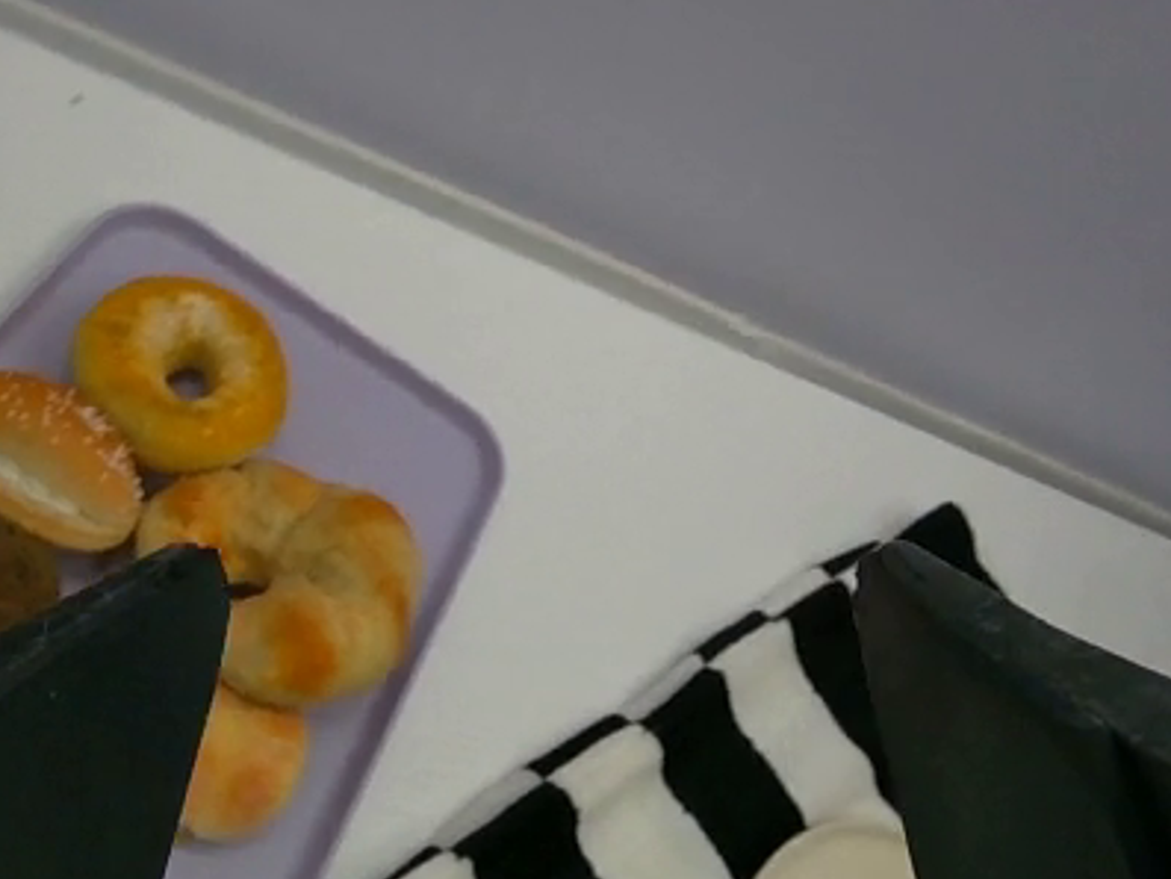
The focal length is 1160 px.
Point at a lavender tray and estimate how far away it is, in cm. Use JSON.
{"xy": [405, 408], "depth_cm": 56.0}
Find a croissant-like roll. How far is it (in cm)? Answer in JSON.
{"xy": [308, 570], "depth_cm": 43.6}
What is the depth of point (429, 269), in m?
0.614
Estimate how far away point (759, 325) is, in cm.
75.0
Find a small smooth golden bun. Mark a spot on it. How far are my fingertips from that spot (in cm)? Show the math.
Where the fingertips would meet: at (538, 549), depth ≈ 14.9 cm
Small smooth golden bun: at (246, 762), depth ≈ 40.5 cm
Forward = object depth - fingertip depth = 40.5 - 14.9 = 25.6 cm
Right of the fingertips ≈ -11.3 cm
Down from the fingertips ≈ 10.3 cm
Total distance = √(forward² + right² + down²) = √(25.6² + (-11.3)² + 10.3²) = 29.8 cm
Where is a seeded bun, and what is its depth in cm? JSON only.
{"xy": [33, 455], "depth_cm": 40.5}
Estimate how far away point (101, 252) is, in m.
0.510
